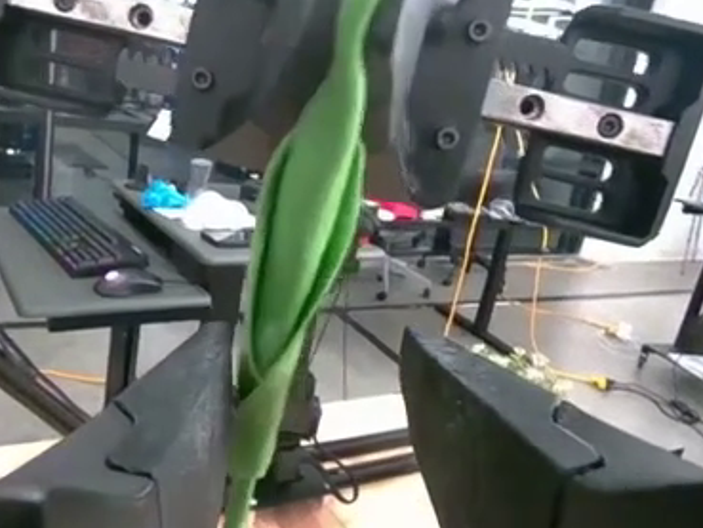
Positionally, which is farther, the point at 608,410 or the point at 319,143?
the point at 608,410

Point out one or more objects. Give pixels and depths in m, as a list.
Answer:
- leafy stem (260, 397): 0.097 m

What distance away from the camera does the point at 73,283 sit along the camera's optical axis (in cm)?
107.5

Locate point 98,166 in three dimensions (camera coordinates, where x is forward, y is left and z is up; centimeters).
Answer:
(324.9, 140.5, 53.9)

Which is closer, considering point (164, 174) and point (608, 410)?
point (164, 174)

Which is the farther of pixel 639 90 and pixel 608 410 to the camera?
pixel 608 410

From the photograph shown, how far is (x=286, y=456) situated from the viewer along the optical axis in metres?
0.764

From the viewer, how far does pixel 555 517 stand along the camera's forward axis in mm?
65

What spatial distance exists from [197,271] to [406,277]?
3.030 m

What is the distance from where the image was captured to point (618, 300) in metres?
4.679

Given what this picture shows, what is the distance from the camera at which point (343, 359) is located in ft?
9.913

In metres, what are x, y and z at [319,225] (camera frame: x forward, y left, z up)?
(0.094, 0.005, 0.006)

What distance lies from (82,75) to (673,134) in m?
0.153

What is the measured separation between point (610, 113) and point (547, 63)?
0.066 feet

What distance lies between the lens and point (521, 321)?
3.890 meters

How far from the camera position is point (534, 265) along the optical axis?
4.997m

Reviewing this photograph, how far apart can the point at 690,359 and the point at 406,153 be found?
374.7 cm

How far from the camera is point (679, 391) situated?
340.9cm
